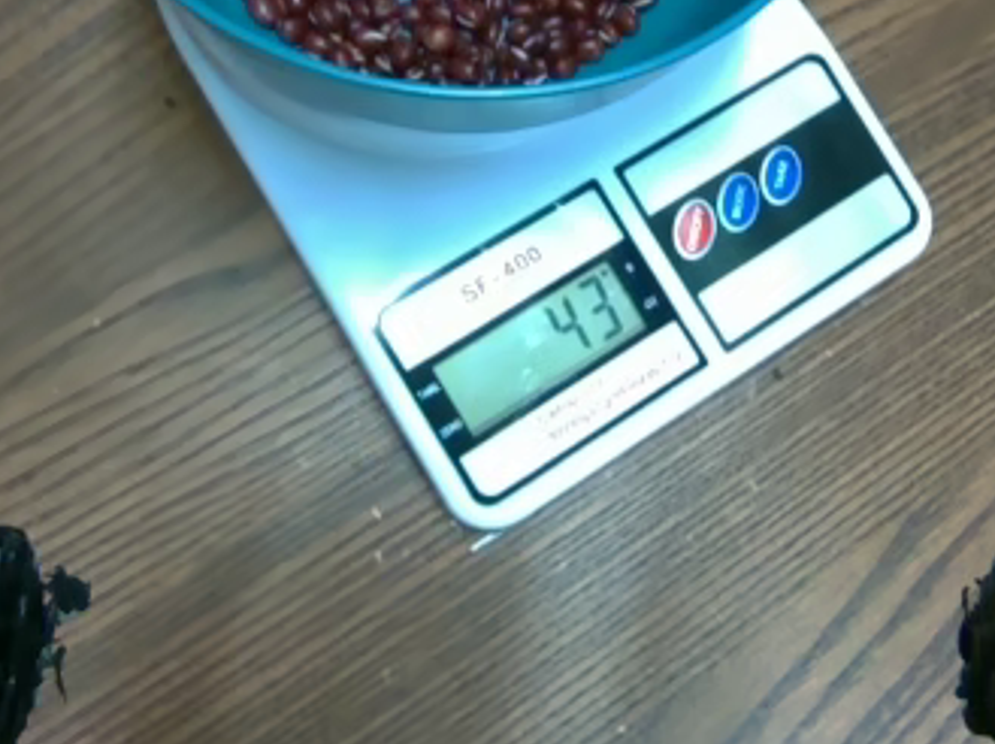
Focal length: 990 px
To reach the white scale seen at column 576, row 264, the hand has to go right.
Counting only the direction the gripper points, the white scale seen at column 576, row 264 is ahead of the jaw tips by 15.0 centimeters.
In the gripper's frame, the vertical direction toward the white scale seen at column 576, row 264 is down.
